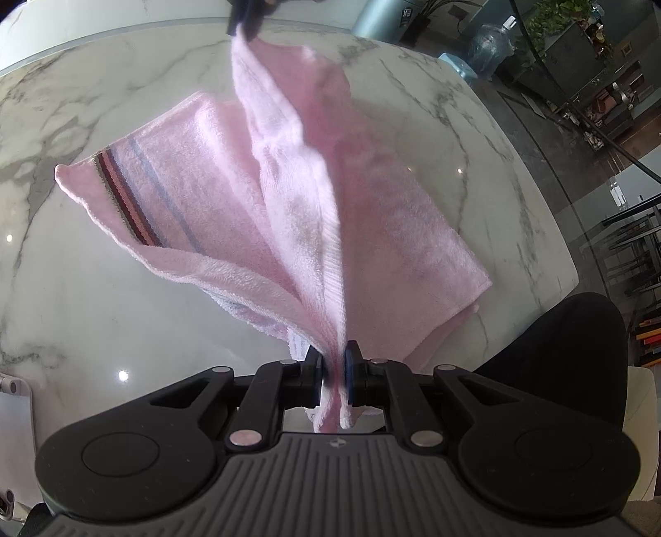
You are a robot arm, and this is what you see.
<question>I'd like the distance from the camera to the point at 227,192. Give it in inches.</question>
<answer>9.0 inches.</answer>
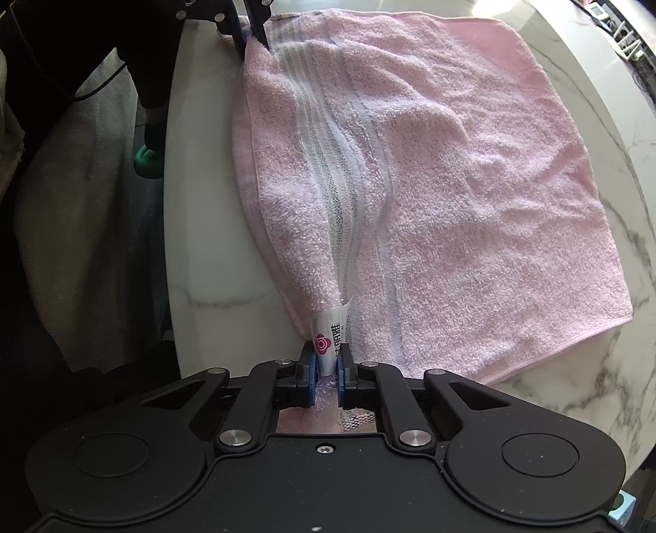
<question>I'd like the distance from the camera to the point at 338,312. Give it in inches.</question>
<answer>5.4 inches.</answer>
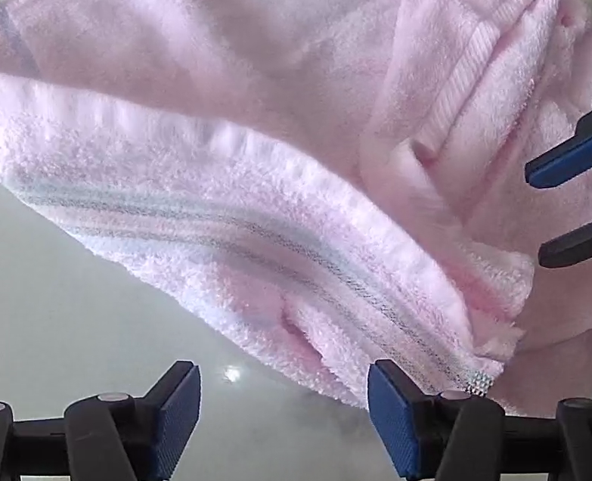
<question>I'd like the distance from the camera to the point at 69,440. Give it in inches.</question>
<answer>3.3 inches.</answer>
